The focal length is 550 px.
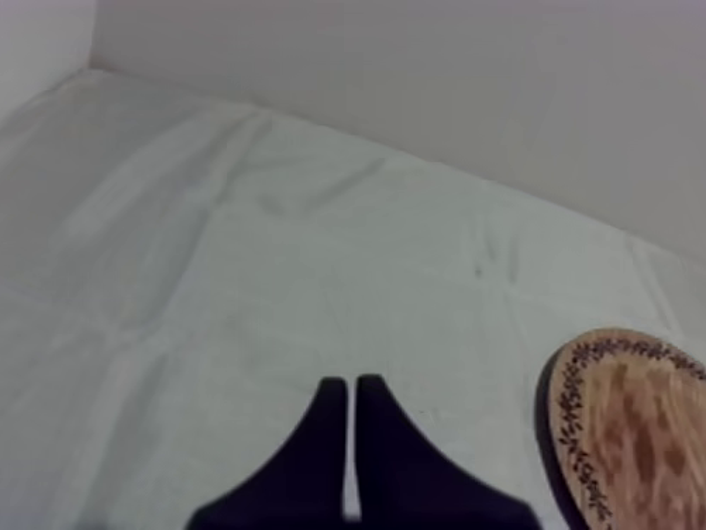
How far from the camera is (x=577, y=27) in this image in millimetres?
571

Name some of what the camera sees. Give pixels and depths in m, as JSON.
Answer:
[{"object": "board", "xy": [655, 436], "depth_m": 0.374}]

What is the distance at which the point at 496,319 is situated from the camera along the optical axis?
0.45m

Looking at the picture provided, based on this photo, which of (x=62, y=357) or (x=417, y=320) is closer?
(x=62, y=357)

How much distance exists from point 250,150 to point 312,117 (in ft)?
0.43

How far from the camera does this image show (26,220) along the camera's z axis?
1.291ft

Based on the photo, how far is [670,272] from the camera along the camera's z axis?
63.9cm

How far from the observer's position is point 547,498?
313 mm

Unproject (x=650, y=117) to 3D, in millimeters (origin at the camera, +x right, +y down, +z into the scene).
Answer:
(386, -191, 612)

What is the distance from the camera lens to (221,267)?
42.1 cm

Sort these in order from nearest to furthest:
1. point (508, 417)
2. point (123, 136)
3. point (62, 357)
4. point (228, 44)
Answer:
point (62, 357)
point (508, 417)
point (123, 136)
point (228, 44)

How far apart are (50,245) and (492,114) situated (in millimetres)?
518

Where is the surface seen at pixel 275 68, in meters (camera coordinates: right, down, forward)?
(-0.095, -0.244, 0.641)

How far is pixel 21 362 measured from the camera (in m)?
0.30

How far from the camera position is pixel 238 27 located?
2.027 feet

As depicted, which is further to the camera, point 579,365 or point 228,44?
point 228,44

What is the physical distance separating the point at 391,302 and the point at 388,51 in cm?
34.0

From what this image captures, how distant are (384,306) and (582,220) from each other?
1.236ft
